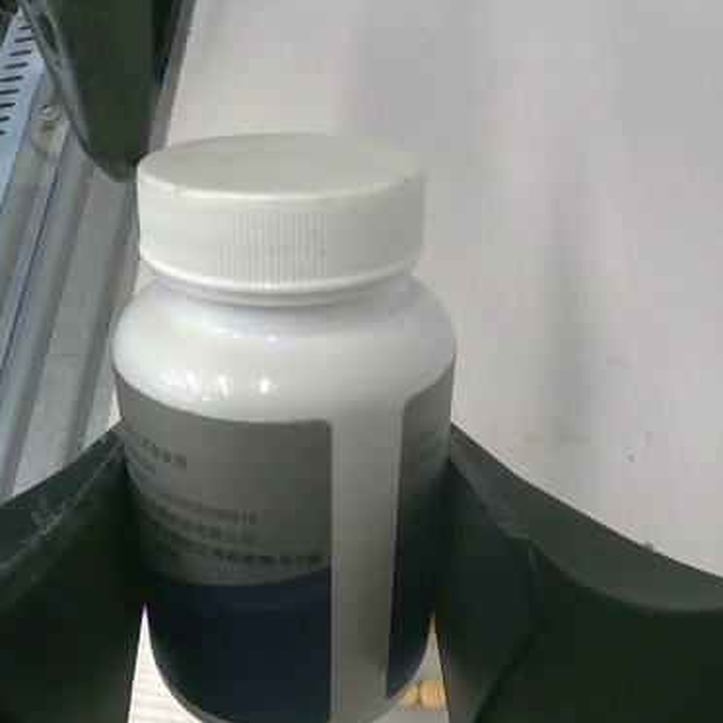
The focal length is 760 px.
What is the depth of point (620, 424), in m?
0.31
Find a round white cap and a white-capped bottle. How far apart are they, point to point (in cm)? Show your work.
Round white cap: pixel (253, 212), depth ≈ 8.7 cm
White-capped bottle: pixel (284, 358), depth ≈ 9.2 cm
Gap across the image ≈ 1.7 cm
Depth gap = 9.2 − 8.7 = 0.5 cm
Straight-line distance = √(gap across the image² + depth gap²) = √(1.7² + 0.5²) = 1.8 cm
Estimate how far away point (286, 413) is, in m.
0.09
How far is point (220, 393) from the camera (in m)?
0.09
